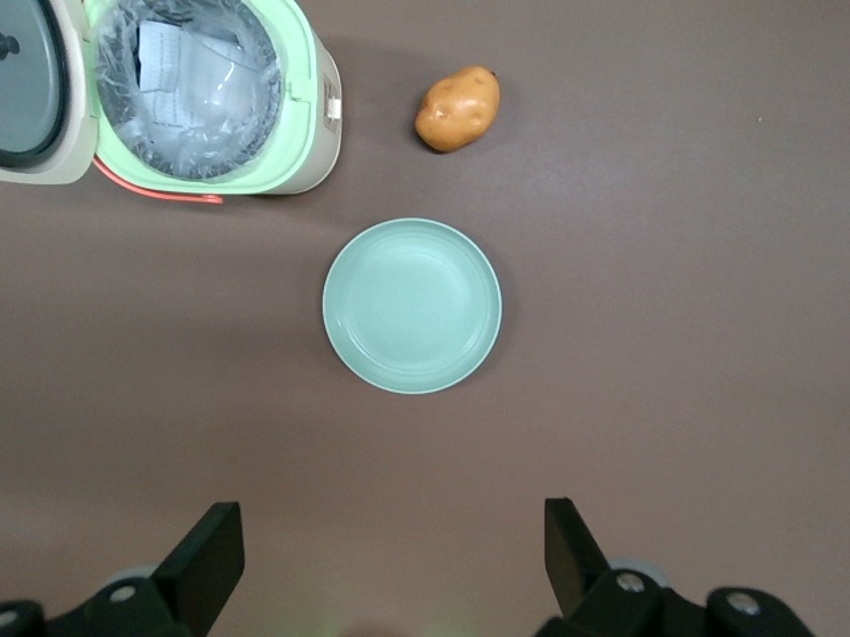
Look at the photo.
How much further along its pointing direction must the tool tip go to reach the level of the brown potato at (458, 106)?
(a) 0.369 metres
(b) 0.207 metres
a
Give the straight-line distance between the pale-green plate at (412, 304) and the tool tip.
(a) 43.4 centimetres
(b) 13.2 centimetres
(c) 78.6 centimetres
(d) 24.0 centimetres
a
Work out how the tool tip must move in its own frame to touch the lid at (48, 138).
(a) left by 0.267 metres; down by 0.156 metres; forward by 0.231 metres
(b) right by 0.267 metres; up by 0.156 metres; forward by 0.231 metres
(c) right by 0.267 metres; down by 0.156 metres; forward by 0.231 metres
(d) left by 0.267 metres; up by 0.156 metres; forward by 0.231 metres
d
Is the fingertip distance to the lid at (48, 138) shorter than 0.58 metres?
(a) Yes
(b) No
a
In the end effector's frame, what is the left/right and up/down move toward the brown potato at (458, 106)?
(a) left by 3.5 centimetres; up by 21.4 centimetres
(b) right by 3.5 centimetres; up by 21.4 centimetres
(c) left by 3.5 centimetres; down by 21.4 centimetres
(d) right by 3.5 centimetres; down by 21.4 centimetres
b
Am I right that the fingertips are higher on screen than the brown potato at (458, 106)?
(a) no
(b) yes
a
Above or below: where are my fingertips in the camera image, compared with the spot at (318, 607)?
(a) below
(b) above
b
